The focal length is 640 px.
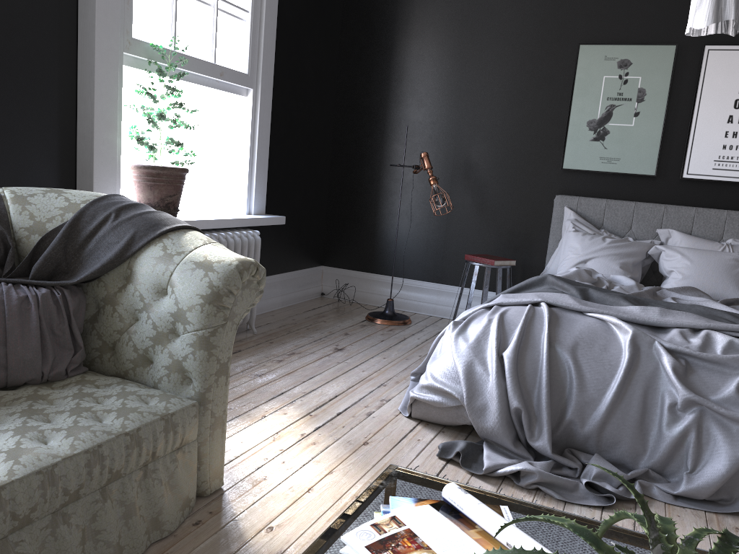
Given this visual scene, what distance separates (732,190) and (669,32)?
4.57 feet

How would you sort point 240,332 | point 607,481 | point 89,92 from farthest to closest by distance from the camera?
point 240,332 → point 89,92 → point 607,481

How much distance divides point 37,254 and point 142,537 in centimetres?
119

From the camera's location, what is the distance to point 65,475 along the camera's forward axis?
6.12 feet

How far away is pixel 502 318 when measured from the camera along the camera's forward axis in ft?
11.5

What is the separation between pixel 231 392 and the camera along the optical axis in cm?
373

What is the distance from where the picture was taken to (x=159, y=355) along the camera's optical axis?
2.49 meters

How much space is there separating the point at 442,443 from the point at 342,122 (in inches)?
168

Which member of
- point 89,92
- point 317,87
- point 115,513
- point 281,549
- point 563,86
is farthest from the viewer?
point 317,87

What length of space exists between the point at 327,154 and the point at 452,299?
1965 mm

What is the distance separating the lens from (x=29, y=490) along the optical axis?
176 centimetres

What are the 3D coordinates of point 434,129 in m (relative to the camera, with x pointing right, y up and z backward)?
(0.62, 1.54, -6.16)

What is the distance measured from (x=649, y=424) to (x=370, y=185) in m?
4.07

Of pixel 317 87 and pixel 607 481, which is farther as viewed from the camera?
pixel 317 87

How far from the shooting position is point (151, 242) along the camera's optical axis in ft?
8.47

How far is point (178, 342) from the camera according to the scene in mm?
2474

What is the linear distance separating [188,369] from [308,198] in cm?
409

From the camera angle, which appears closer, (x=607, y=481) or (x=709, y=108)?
(x=607, y=481)

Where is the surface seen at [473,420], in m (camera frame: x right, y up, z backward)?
(0.51, -0.65, -3.18)

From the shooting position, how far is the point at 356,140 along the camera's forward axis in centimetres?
650

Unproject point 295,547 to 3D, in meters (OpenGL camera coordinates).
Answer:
(-0.26, -0.91, -2.25)

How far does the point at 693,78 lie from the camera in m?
5.24
